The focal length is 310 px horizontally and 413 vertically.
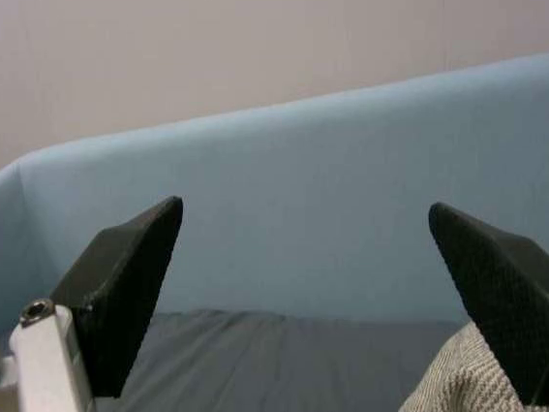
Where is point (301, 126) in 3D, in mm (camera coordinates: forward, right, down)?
(590, 51, -111)

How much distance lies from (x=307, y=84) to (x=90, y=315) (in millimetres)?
742

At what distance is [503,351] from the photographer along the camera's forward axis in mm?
88

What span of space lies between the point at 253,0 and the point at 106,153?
16.63 inches

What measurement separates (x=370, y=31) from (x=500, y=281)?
2.323 feet

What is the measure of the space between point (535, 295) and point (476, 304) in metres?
0.024

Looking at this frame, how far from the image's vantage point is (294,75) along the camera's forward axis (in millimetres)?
766

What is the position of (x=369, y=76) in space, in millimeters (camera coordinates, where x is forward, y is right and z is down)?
(730, 221, -226)

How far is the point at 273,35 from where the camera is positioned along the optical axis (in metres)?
0.756

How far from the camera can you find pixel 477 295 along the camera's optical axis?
9.8 cm

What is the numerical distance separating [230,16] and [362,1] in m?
0.313

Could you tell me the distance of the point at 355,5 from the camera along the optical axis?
2.301ft

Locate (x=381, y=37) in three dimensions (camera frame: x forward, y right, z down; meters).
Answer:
(0.704, 0.240, -0.284)

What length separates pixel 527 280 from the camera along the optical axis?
79mm

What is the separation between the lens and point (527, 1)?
0.624 metres

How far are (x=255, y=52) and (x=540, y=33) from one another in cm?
60.8

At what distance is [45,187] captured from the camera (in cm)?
70.6

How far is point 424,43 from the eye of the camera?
26.99 inches
